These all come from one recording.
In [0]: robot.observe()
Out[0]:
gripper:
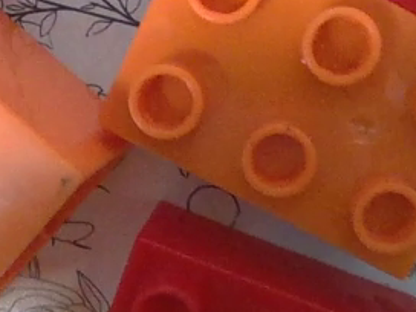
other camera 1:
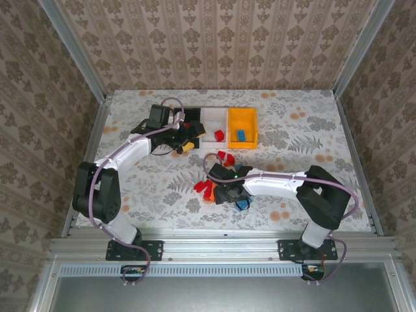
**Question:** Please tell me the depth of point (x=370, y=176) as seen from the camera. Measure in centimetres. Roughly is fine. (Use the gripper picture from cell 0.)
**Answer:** 8

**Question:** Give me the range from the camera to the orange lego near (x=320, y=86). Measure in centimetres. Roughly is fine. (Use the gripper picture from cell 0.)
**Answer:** 8

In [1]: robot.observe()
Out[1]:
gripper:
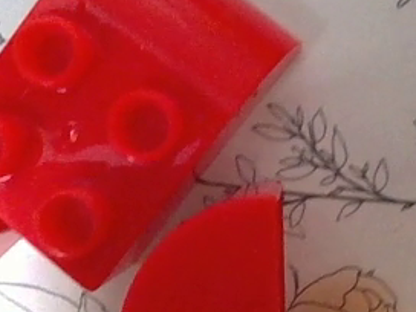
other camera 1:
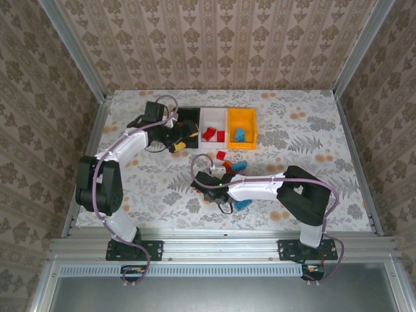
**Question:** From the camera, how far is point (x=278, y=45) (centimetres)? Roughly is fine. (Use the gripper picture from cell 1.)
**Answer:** 9

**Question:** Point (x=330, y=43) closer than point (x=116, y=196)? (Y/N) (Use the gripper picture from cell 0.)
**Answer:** Y.

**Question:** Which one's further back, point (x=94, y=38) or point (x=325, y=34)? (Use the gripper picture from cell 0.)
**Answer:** point (x=94, y=38)

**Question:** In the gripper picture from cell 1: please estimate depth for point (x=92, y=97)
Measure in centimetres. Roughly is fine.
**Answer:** 8

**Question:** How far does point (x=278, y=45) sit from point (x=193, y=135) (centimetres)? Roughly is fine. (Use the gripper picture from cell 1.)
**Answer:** 2

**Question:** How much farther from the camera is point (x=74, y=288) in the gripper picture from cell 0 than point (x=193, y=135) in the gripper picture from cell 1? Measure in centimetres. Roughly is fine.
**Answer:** 3

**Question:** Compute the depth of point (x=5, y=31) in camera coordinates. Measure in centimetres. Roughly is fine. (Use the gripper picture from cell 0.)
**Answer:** 9

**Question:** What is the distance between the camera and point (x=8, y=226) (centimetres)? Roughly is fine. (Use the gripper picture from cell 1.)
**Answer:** 9

